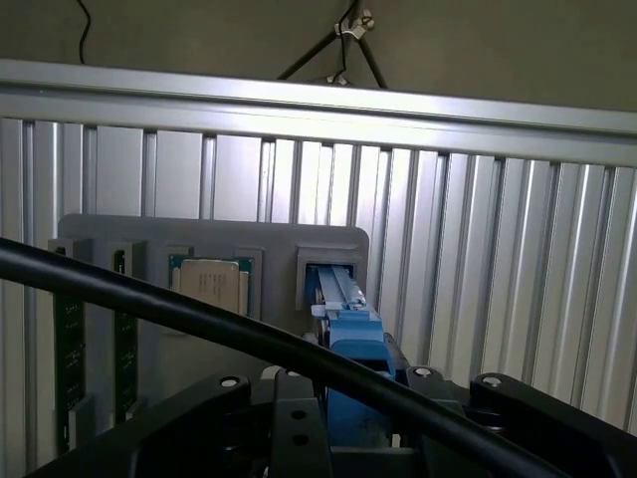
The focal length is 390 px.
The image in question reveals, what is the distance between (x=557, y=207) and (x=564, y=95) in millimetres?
1122

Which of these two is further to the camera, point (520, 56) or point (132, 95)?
point (520, 56)

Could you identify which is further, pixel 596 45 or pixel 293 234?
pixel 596 45

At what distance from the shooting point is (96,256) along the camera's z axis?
250 mm

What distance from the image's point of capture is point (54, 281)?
0.070m

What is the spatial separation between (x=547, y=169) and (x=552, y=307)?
0.326 ft

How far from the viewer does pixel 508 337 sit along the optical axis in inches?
11.15

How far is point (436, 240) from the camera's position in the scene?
275 mm

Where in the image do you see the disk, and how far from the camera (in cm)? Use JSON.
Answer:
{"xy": [350, 334], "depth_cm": 11.5}

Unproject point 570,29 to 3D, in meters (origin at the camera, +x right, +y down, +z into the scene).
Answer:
(0.749, -0.634, 1.148)

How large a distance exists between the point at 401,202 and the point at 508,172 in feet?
0.257

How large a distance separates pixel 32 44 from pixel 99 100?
3.594ft

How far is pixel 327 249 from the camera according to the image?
249 millimetres

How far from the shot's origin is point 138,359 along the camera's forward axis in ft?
0.860

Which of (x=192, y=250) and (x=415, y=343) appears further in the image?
(x=415, y=343)

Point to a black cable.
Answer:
(150, 304)

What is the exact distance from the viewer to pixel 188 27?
106.0cm

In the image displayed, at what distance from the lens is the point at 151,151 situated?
0.859 ft

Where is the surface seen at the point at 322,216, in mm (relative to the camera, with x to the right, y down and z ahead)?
(3, -18, 269)
